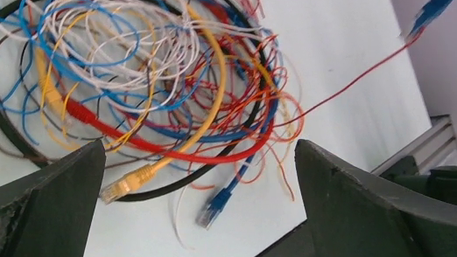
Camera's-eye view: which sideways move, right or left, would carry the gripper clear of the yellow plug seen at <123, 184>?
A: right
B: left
A
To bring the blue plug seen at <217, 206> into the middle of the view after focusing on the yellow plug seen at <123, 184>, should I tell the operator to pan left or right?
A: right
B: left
A
